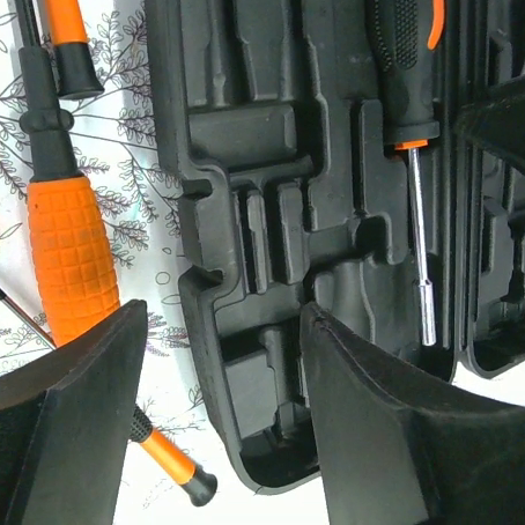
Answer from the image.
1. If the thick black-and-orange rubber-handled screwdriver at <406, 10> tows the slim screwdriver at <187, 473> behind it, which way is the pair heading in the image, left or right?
right
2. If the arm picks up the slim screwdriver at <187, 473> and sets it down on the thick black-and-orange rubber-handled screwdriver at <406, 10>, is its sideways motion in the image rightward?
yes
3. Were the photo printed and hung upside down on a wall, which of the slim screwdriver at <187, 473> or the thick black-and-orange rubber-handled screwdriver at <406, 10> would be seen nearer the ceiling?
the slim screwdriver
